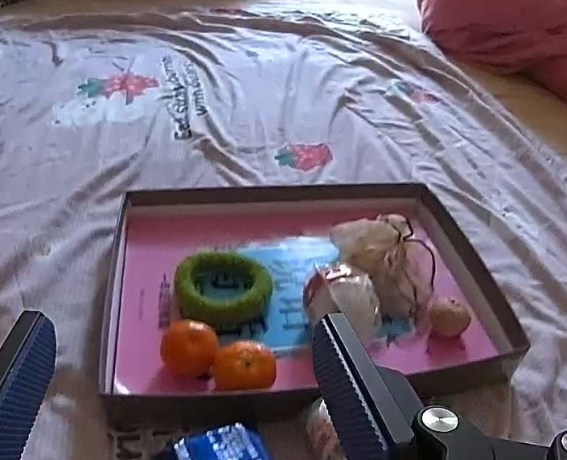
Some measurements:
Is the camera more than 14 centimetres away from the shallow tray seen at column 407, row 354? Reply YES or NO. YES
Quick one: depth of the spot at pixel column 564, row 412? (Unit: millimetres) about 319 millimetres
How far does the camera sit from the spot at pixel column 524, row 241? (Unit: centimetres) about 46.9 centimetres
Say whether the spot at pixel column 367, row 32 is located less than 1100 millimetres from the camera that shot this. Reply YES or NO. YES
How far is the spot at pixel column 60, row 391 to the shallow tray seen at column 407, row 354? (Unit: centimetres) about 24.7 centimetres
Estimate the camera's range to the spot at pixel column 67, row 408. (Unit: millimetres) about 289 millimetres
